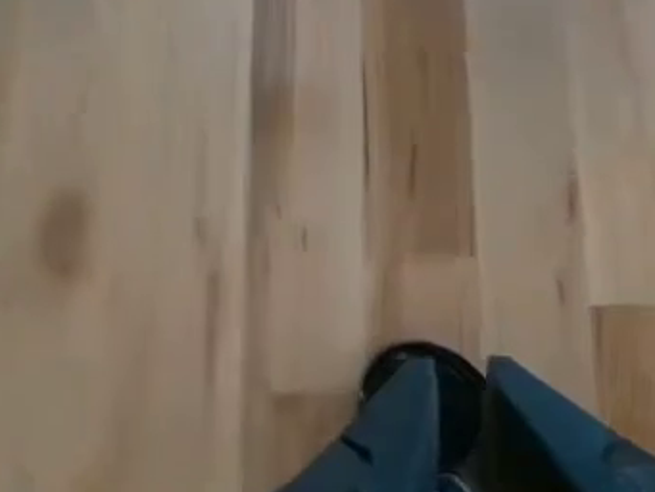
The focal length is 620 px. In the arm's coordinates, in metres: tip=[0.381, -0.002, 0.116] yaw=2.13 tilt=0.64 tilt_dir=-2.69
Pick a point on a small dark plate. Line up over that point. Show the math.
Small dark plate: pixel (458, 410)
Where the gripper would land: (408, 418)
Error right in the image ~ 0.018 m
Error up in the image ~ 0.003 m
Image right, in the arm's axes = (cos(yaw), sin(yaw)) = (cos(2.13), sin(2.13)) = (-0.531, 0.848)
Image up, in the arm's axes = (-sin(yaw), cos(yaw)) = (-0.848, -0.531)
Move = error right * image right + error up * image up = 0.018 * (-0.531, 0.848) + 0.003 * (-0.848, -0.531) = (-0.012, 0.014) m
New position = tip + move = (0.381, -0.002) + (-0.012, 0.014) = (0.369, 0.012) m
Length of the move = sqrt((-0.012)**2 + 0.014**2) = 0.018 m
Lined up before moving (within 0.02 m)? 0.018 < 0.02, so yes
